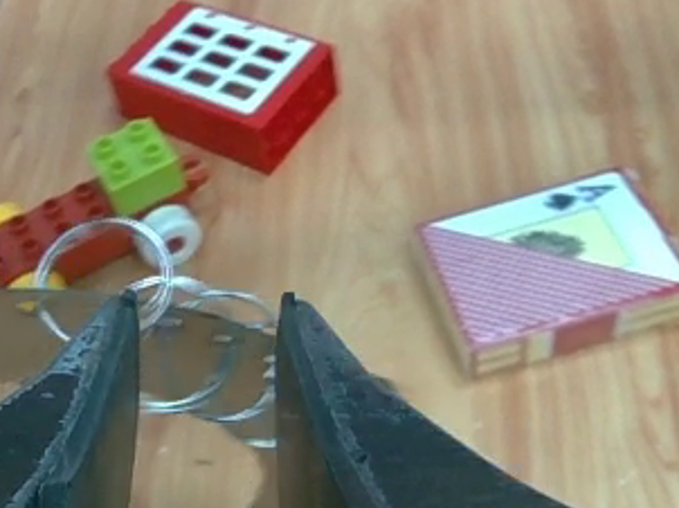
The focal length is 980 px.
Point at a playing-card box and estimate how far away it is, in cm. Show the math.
Location: (560, 273)
Endpoints: (438, 305), (671, 237)
Size in pixels = √((671 - 438)² + (305 - 237)²) = 243 px
Actual size ≈ 9.3 cm
Depth = focal length · actual size / size in pixels = 980 · 9.3 / 243 = 37.5 cm
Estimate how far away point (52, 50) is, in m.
0.560
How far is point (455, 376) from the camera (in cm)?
37.4
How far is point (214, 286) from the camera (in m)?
0.425
